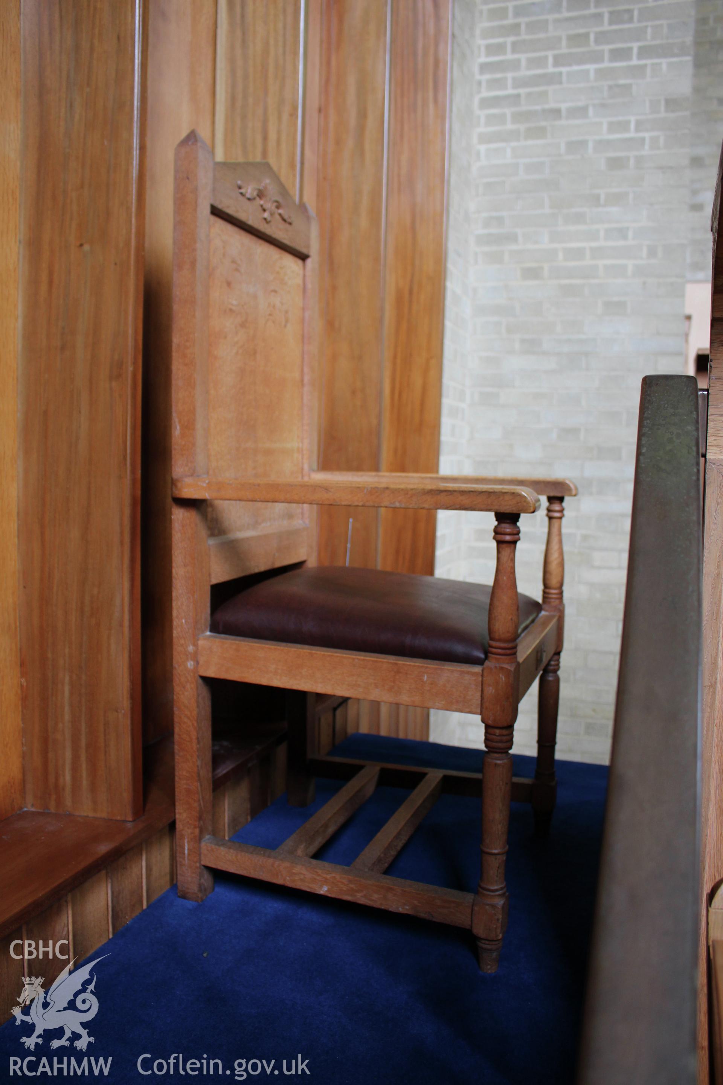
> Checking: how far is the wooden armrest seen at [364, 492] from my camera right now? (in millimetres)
1723mm
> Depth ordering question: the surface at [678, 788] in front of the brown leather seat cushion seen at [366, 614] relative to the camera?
yes
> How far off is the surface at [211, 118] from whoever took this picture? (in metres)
2.275m
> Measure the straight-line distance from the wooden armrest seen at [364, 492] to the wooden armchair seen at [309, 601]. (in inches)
8.6in
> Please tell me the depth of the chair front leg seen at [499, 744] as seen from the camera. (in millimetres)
1692mm
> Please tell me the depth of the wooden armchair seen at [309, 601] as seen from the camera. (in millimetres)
1845mm
